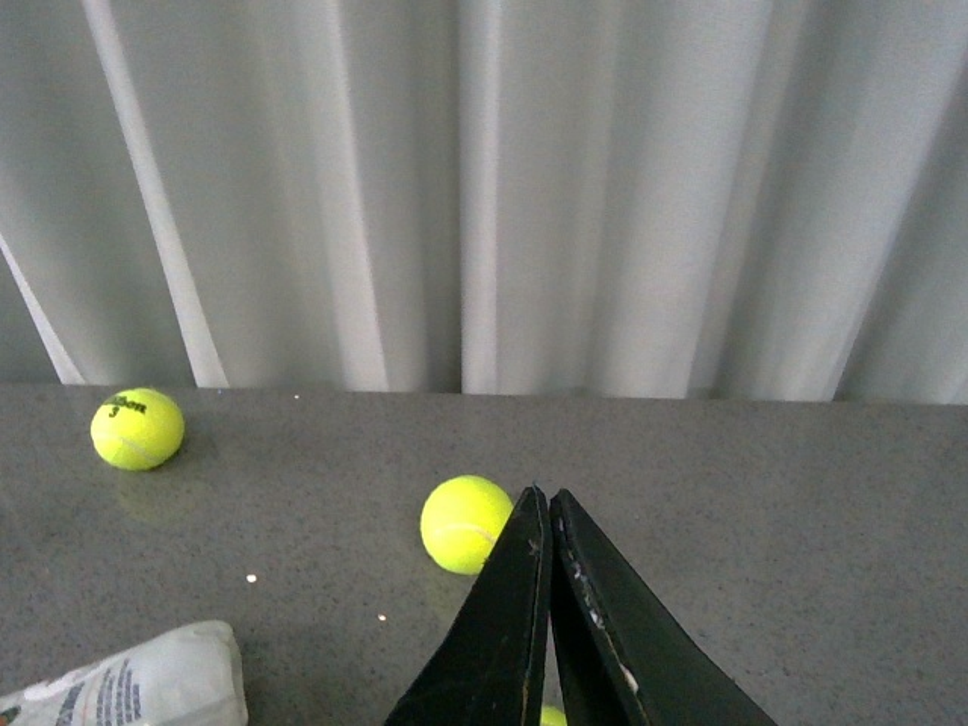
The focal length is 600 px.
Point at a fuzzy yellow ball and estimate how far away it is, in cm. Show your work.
Pixel: (465, 515)
Endpoints: (439, 563), (483, 477)
Size in pixels = √((483 - 439)² + (563 - 477)²) = 97 px
Real size ≈ 6.5 cm
Depth = focal length · real size / size in pixels = 600 · 6.5 / 97 = 40.2 cm
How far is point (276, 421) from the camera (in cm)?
58.8
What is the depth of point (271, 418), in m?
0.59
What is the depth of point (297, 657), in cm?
37.2
